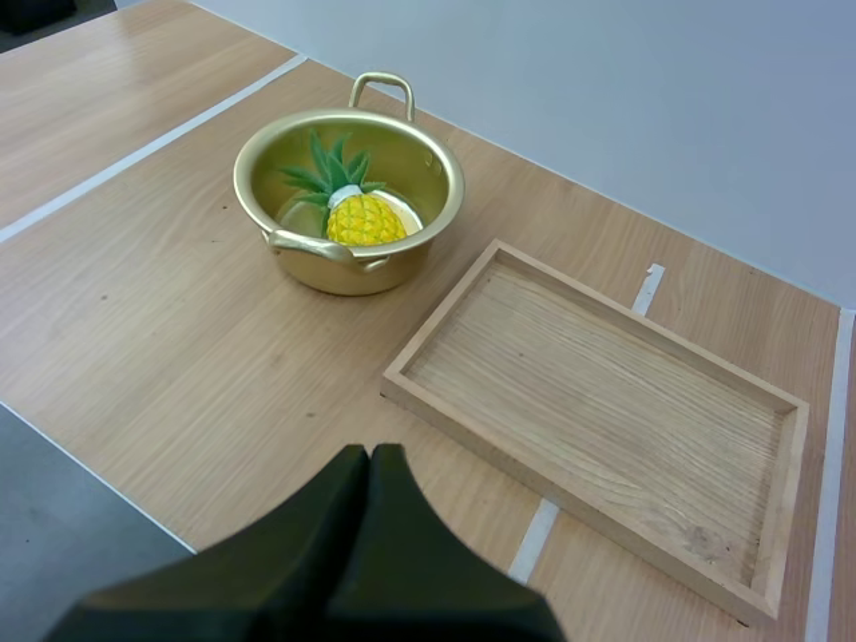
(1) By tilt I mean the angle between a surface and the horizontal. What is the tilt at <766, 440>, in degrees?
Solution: Around 2°.
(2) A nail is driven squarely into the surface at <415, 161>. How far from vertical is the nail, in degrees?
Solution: Around 82°.
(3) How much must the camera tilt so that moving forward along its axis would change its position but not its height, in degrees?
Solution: Around 53°.
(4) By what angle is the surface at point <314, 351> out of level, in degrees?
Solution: Around 0°.
